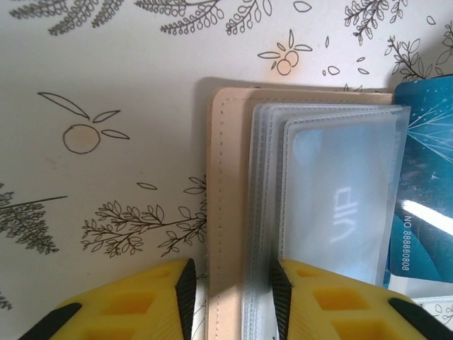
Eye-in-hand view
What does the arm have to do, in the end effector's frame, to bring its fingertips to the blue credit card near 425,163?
7.5cm to the right / 2.8cm up / 2.8cm forward

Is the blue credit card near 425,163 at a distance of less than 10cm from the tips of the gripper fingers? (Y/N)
Y

